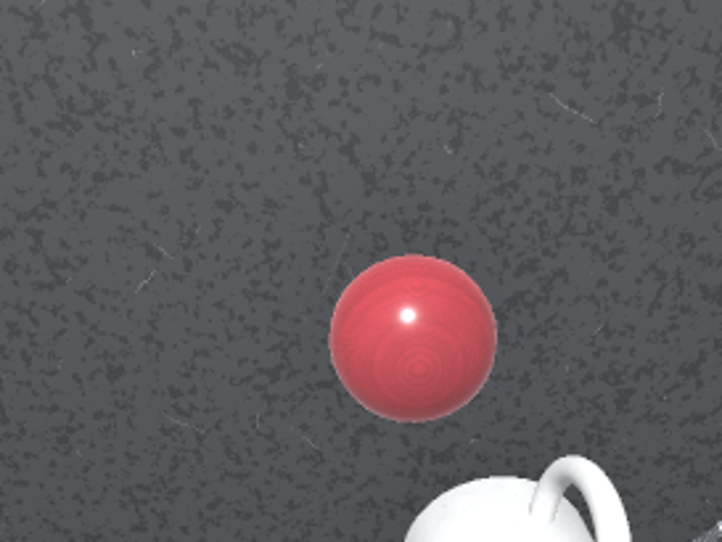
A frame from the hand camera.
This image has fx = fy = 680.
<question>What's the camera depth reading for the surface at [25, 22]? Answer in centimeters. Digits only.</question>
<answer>24</answer>
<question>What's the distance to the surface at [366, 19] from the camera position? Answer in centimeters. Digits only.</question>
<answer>23</answer>
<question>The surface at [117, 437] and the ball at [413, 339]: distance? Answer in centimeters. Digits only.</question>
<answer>14</answer>
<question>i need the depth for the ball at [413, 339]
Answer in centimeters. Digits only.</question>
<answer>20</answer>
